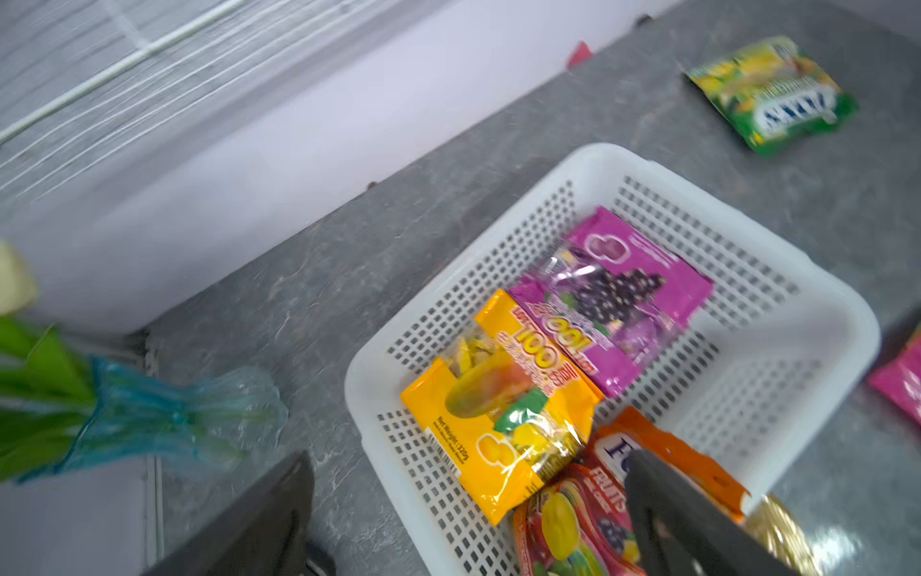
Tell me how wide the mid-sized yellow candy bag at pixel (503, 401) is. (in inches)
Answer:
5.2 in
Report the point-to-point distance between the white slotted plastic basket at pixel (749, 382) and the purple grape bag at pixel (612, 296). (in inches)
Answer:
5.0 in
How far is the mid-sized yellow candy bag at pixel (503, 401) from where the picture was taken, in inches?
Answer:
11.4 in
